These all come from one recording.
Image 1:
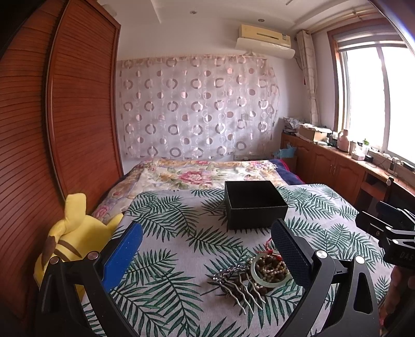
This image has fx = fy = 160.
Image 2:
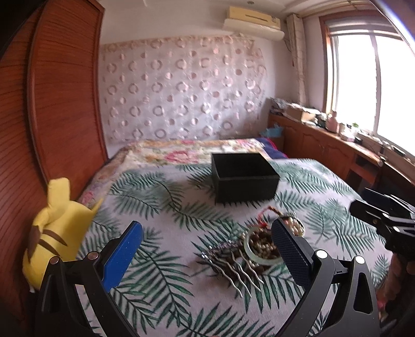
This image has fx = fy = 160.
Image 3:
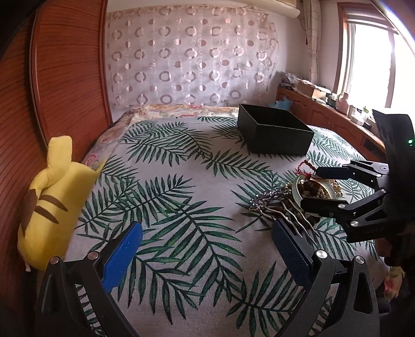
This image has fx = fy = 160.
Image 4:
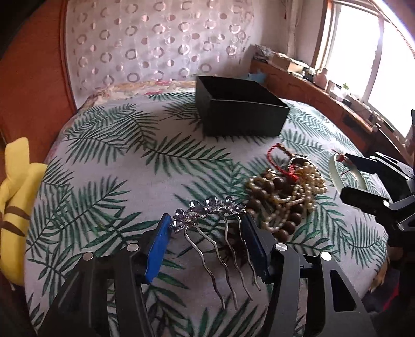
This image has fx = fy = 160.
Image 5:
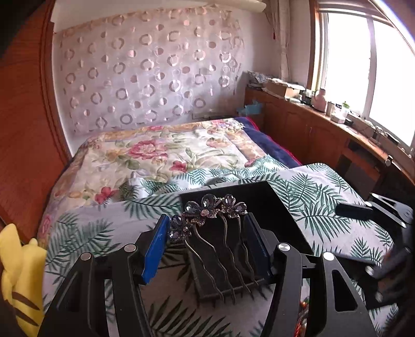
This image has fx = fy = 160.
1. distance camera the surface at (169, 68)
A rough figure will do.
5 feet
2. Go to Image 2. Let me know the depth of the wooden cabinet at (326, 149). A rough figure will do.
4 feet
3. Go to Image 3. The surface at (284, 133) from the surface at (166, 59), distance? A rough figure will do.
7 feet
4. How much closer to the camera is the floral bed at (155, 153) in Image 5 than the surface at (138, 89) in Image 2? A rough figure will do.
3 feet
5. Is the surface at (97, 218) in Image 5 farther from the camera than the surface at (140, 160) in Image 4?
Yes
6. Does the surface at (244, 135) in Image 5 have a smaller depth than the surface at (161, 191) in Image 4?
No
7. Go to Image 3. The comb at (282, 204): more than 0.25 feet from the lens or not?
Yes
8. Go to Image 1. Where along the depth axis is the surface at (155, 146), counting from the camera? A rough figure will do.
7 feet
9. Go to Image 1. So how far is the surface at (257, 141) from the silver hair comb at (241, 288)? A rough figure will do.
7 feet
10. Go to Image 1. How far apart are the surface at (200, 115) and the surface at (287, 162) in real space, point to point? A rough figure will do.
4 feet
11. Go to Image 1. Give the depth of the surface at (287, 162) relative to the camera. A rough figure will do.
6 feet
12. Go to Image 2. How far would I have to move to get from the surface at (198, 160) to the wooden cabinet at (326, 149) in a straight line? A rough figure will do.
4 feet
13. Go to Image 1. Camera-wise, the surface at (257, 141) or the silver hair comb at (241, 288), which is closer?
The silver hair comb at (241, 288)
